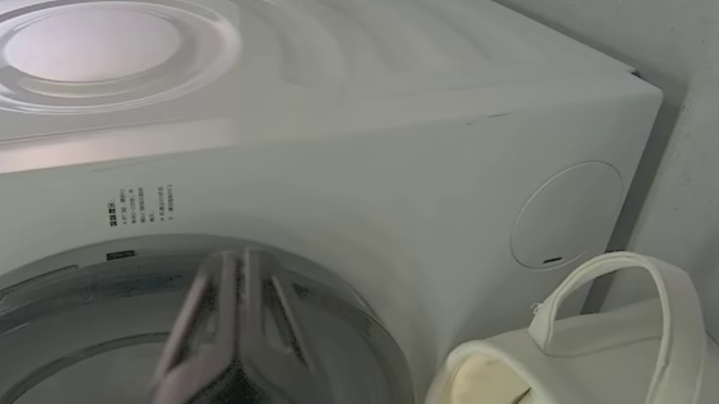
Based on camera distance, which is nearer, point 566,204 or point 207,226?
point 207,226

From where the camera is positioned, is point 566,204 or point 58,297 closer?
point 58,297

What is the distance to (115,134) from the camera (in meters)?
0.42

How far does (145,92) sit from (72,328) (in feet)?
0.61

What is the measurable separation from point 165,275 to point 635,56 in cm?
47.0

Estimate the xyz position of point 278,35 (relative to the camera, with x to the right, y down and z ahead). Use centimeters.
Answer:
(-7.9, -16.2, 60.1)

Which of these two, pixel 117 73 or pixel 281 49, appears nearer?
pixel 117 73

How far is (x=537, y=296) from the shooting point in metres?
0.66

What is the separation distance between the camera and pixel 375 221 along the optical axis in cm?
52.9

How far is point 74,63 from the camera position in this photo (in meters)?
0.49

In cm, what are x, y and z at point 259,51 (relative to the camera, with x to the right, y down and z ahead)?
(-9.1, -13.6, 55.9)

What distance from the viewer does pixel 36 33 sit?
532mm

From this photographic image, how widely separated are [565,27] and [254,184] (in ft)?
1.36

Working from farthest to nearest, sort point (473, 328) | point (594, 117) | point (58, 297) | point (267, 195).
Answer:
1. point (473, 328)
2. point (594, 117)
3. point (267, 195)
4. point (58, 297)

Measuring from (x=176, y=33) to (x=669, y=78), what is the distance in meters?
0.44

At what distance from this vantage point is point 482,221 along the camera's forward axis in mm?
574

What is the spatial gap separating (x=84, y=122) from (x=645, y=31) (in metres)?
0.50

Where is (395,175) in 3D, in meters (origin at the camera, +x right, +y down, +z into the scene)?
(0.026, -0.021, 0.511)

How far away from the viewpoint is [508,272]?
0.62m

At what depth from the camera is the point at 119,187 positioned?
1.388 ft

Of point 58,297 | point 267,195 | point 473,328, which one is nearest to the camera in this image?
point 58,297

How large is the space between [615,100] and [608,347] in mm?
199

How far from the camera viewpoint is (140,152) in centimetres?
41.6
